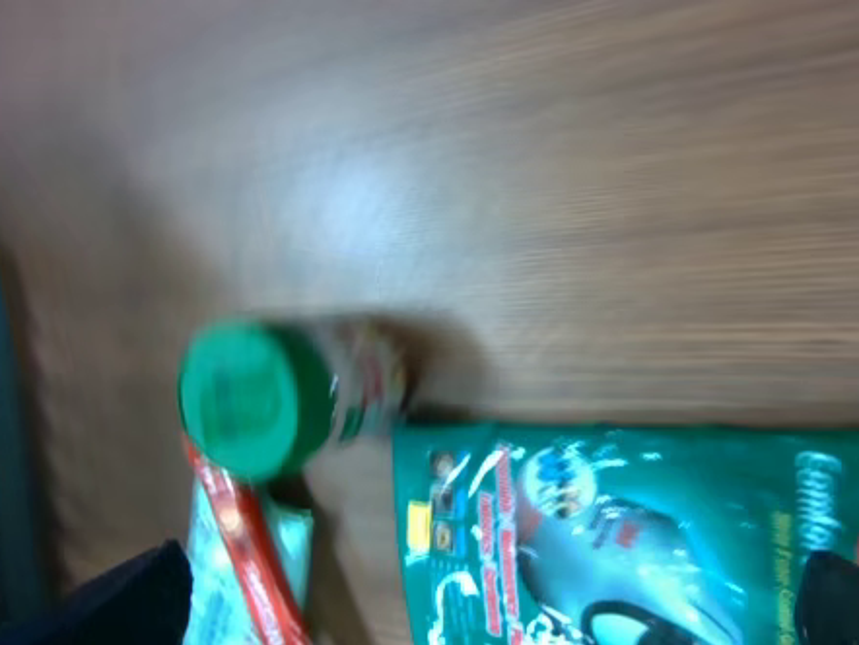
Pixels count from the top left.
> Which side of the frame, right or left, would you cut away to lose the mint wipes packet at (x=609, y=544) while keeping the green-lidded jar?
right
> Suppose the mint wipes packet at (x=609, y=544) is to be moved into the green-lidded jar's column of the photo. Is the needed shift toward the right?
no
